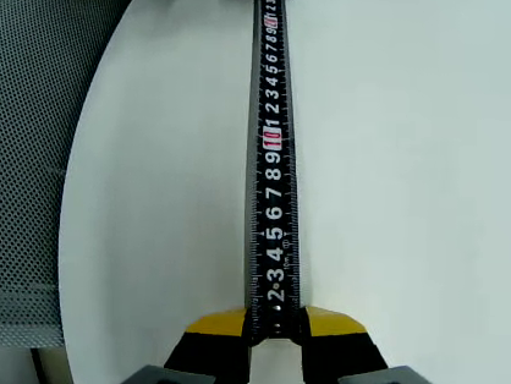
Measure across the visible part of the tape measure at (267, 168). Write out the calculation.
Physical span ≈ 2.3 cm
Edge pixels: (249, 168), (295, 168)
Span in the image = 295 − 249 = 46 px
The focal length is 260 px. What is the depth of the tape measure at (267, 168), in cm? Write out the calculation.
Distance from the camera = focal length × physical span / span in the image = 260 × 2.3 / 46 = 13.0 cm
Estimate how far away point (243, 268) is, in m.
0.130
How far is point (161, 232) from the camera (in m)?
0.138
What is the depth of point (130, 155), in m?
0.151
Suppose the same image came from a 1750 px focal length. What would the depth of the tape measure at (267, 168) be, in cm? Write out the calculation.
Distance from the camera = focal length × physical span / span in the image = 1750 × 2.3 / 46 = 87.5 cm
